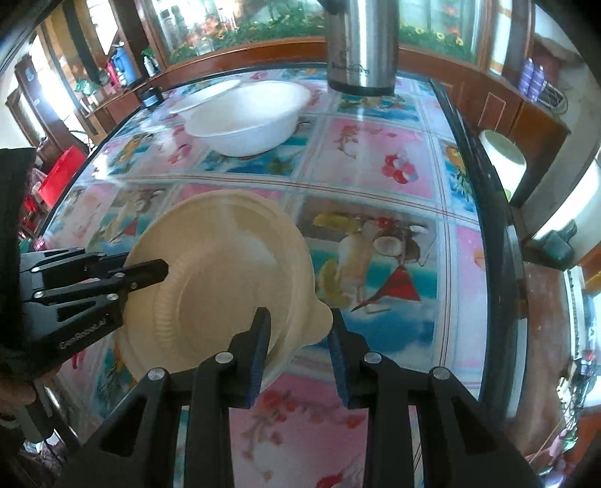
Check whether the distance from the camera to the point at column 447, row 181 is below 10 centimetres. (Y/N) N
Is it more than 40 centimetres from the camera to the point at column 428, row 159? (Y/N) N
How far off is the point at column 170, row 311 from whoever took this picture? 15.2 centimetres
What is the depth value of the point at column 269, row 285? 15.2 centimetres
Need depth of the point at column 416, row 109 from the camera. 27.8 centimetres
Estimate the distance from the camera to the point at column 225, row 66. 91.2 centimetres
